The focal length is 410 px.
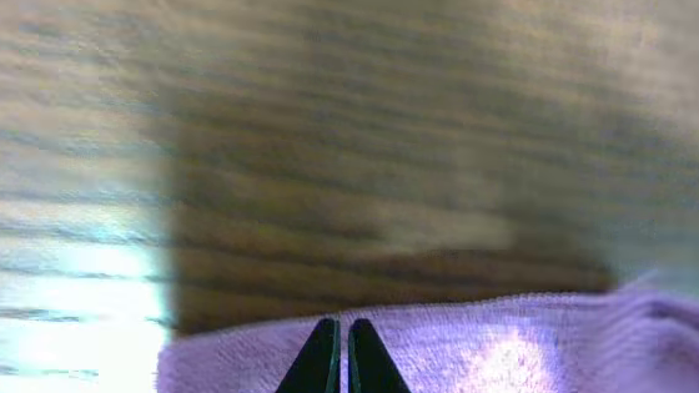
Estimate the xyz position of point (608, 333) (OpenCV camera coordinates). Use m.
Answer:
(0.088, 0.047, 0.139)

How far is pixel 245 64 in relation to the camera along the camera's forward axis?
0.346 ft

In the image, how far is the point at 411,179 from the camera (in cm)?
12.0

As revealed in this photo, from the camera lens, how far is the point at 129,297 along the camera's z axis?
10.4 cm

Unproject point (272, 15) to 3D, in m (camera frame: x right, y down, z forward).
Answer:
(-0.020, -0.048, 0.106)

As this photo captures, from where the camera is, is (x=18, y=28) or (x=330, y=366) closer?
(x=330, y=366)

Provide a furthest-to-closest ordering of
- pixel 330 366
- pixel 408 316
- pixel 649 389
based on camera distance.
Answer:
1. pixel 649 389
2. pixel 408 316
3. pixel 330 366

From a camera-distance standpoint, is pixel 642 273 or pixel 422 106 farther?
pixel 642 273

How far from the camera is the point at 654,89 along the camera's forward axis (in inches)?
5.50

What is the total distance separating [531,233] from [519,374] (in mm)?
46

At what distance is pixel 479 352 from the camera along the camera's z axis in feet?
0.42

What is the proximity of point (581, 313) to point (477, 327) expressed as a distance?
3.8 cm

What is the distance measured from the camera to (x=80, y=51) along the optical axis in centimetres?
9.5

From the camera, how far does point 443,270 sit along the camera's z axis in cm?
12.6

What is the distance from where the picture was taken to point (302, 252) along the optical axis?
11.5cm

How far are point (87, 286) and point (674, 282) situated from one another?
194 millimetres

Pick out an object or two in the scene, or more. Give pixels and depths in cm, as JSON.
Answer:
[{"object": "cloth", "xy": [502, 357], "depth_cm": 13.0}]

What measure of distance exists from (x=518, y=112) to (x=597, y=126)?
1.21 inches
